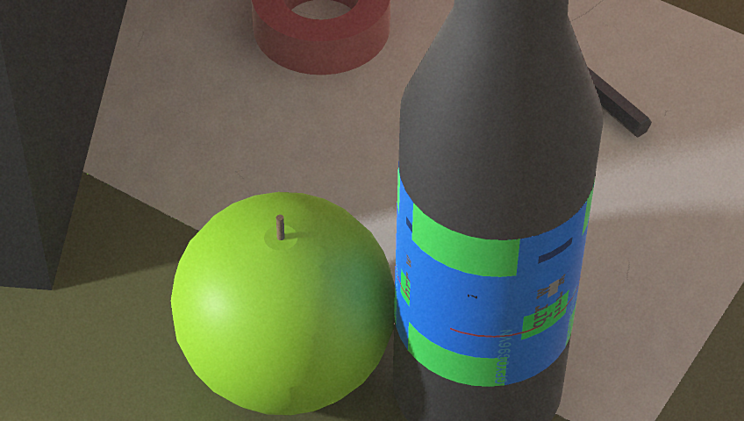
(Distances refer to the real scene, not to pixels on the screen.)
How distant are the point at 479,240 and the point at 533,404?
9.5 centimetres

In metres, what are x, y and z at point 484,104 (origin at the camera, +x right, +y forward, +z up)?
(0.031, 0.510, 0.029)

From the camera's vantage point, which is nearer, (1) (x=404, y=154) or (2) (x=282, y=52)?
(1) (x=404, y=154)

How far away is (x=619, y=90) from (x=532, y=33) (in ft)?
0.82

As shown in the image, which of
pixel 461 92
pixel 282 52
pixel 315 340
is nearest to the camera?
pixel 461 92

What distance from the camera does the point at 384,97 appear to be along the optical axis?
0.74 metres

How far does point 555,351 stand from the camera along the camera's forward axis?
0.60 metres

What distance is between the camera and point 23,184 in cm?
62.7

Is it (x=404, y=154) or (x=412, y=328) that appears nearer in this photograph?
(x=404, y=154)

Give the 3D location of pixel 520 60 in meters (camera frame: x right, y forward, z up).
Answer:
(0.041, 0.503, 0.041)

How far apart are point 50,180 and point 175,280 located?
73 mm

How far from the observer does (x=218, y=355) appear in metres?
0.60

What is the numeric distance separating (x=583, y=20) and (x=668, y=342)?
167 millimetres

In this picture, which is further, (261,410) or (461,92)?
(261,410)

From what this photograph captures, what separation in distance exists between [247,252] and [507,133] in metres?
0.12

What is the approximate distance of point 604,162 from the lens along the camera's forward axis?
0.71 metres

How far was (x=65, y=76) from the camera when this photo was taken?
0.67 meters

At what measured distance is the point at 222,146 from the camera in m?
0.72

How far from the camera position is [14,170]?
2.041 ft

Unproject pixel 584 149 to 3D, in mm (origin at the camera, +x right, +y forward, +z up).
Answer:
(61, 529, 18)

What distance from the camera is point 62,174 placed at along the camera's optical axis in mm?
676

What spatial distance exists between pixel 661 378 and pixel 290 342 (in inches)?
5.62

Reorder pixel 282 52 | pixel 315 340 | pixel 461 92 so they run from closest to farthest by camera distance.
pixel 461 92, pixel 315 340, pixel 282 52
